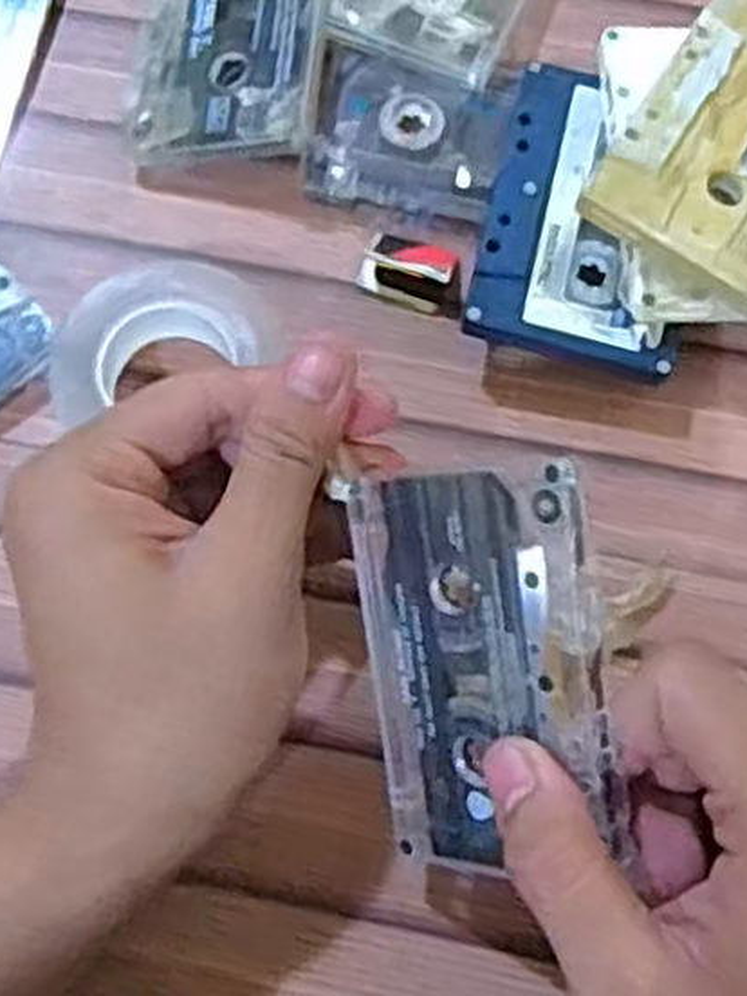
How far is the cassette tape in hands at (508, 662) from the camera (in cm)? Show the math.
Endpoints: (444, 471), (497, 875)
Physical span: about 9.7 cm
Apparent span = sqrt((497 - 444)^2 + (875 - 471)^2) = 407 px
Focal length: about 1220 px
Depth = focal length * physical span / apparent span = 1220 * 9.7 / 407 = 29.1 cm
